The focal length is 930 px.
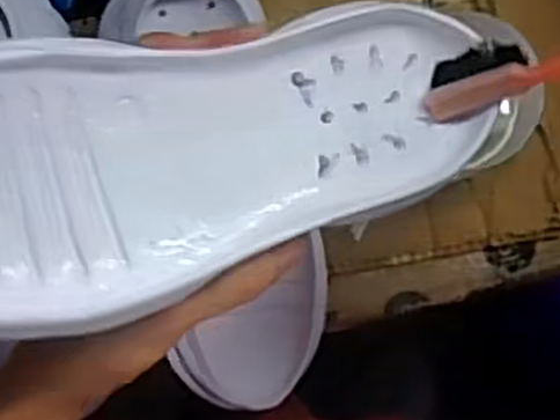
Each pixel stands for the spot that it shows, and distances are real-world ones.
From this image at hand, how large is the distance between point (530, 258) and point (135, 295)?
1.274 feet

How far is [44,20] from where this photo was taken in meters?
0.539

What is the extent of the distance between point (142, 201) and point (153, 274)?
0.085 ft

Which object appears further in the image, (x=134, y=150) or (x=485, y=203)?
(x=485, y=203)

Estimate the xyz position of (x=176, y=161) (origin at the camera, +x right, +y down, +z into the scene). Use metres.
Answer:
(-0.037, -0.017, 0.330)

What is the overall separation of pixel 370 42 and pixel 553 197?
301mm

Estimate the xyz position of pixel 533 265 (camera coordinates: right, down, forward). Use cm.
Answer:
(16.6, 3.6, 64.7)

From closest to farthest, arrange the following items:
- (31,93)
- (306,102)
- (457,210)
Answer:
(31,93), (306,102), (457,210)

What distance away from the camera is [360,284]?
0.635m

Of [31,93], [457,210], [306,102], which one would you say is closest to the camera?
[31,93]

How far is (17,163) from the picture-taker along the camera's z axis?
0.305 metres

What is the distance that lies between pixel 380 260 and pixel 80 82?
357mm

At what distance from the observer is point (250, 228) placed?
34.1 centimetres

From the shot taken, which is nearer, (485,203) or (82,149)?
(82,149)

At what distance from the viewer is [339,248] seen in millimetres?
634

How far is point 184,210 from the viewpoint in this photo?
331mm

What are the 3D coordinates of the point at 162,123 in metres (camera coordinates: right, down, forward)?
(-0.042, -0.031, 0.327)

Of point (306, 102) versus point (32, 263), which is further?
point (306, 102)

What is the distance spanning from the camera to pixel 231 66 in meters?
0.342

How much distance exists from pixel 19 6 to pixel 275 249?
267 millimetres

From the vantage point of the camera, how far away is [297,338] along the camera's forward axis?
568 mm

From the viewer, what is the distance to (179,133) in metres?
0.330

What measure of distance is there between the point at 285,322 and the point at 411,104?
0.212 meters
